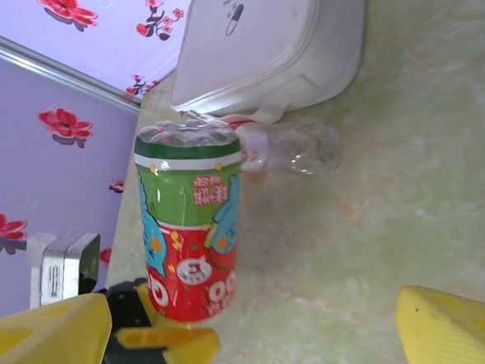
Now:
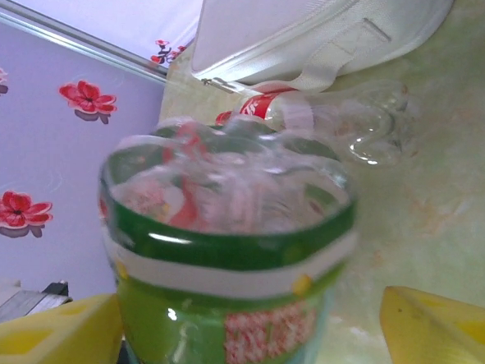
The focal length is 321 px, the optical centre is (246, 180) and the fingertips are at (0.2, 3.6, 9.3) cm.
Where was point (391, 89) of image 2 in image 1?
[317, 123]
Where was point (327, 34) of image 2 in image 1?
[275, 83]
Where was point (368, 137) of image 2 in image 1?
[303, 155]
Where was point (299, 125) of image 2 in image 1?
[257, 148]
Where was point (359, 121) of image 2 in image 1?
[297, 144]
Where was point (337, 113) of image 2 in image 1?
[283, 139]
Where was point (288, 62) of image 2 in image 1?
[247, 101]
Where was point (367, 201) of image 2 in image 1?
[307, 203]
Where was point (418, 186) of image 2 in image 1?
[339, 190]
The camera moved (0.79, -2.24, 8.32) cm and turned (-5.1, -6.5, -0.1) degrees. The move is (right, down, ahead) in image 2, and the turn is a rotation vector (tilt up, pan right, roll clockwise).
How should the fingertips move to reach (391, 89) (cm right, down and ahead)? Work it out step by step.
Same point in image 1: (317, 123)
Lens distortion: small
Without the rotation = (317, 123) rotated by (5.1, 6.5, 0.1) degrees = (358, 91)
Shift in x = 358 - 391 = -33 px
Pixels from centre = 358 - 246 = 112 px
Depth = (focal length · move right - pixels from centre · move ahead) / shift = (321 · 0.79 - 112 · 8.32) / (-33) = (253.59 - 931.84) / (-33) = -678.25 / (-33) = 20.6 cm
Right of the camera = (x - centre x) · depth / focal length = (391 - 246) · 20.6 / 321 = 9.3 cm
Down from the camera = (y - centre y) · depth / focal length = (89 - 180) · 20.6 / 321 = -5.8 cm
Offset = (right, down, depth) - fingertips = (9.3, -5.8, 20.6) - (0.2, 3.6, 9.3) = (9.1, -9.4, 11.3) cm
Between the fingers? no
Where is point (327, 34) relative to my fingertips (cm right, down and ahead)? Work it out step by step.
Same point in image 1: (275, 83)
Lens distortion: small
Without the rotation = (275, 83) rotated by (5.1, 6.5, 0.1) degrees = (314, 49)
Shift in y = 49 - 34 = 15 px
Pixels from centre = 49 - 180 = -131 px
Depth = (focal length · move down - pixels from centre · move ahead) / shift = (321 · (-2.24) - (-131) · 8.32) / 15 = (-719.04 - (-1089.92)) / 15 = 370.88 / 15 = 24.7 cm
Right of the camera ≈ 6.3 cm
Down from the camera ≈ -11.4 cm
Offset = (right, down, depth) - fingertips = (6.3, -11.4, 24.7) - (0.2, 3.6, 9.3) = (6.1, -15.0, 15.4) cm
Between the fingers? no
